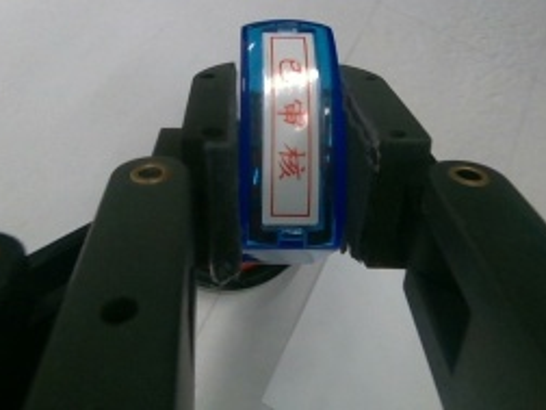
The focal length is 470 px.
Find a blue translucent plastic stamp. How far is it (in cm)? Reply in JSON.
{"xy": [291, 109], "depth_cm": 10.1}
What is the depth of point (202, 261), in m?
0.095
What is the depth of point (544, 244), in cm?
6.3
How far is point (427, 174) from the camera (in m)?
0.080
